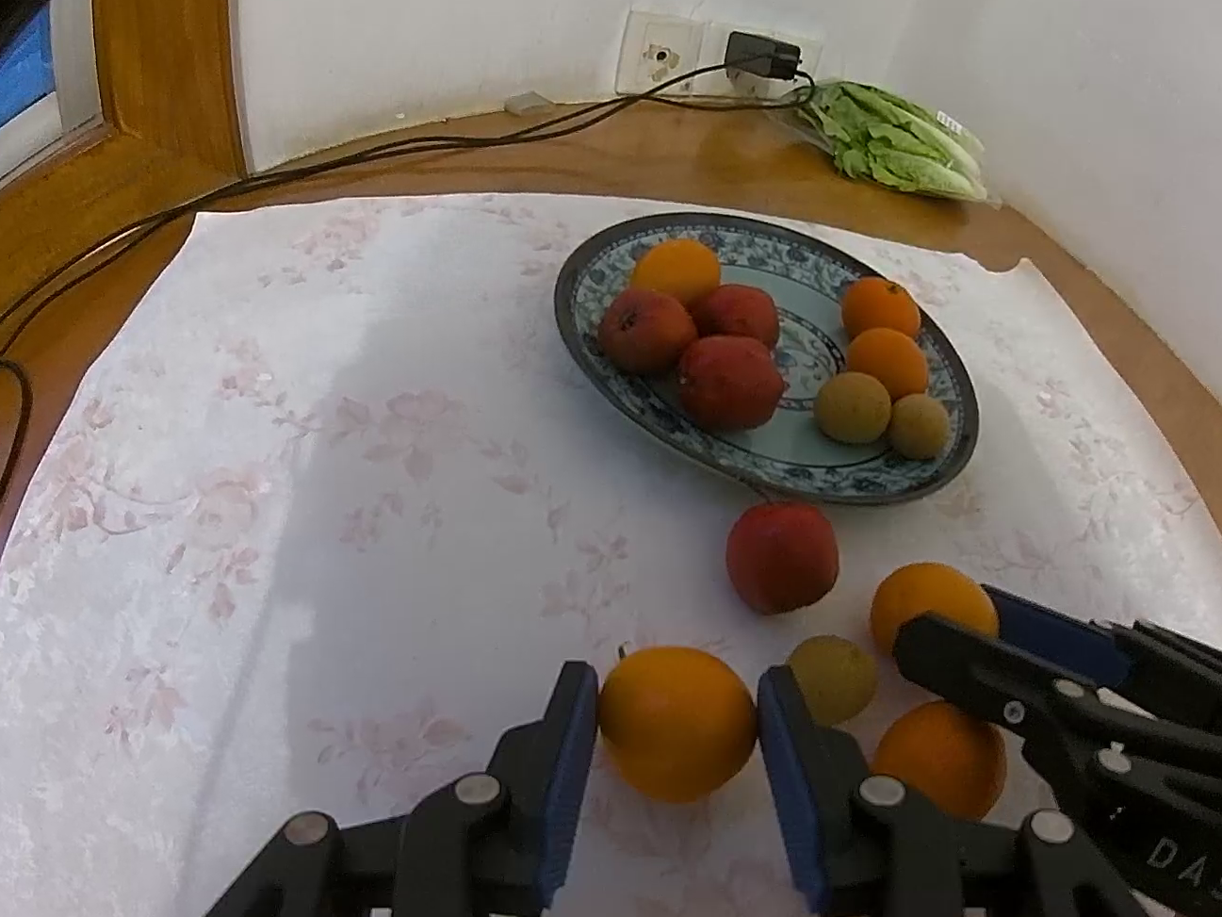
Operator: dist the large orange at (677, 723) to the red apple at (782, 548)? Answer in mm. Number only.
Robot: 56
Operator: Determine whether the large orange at (677, 723) is wider than 50 millimetres. Reply YES or NO.
Robot: NO.
Operator: What's the depth of the large orange at (677, 723) in this frame? Answer in mm. Number only.
Robot: 111
Operator: The red apple at (782, 548) — how wide is it in reality? Answer in mm. Number only.
Robot: 30
Operator: Which is nearer in depth, the wall socket at (661, 47) or the blue-patterned plate at (782, 460)?
Robot: blue-patterned plate
Operator: How far away does the white floral cloth at (332, 511) sit from the point where this was shot? Answer in mm. Number only.
Robot: 151
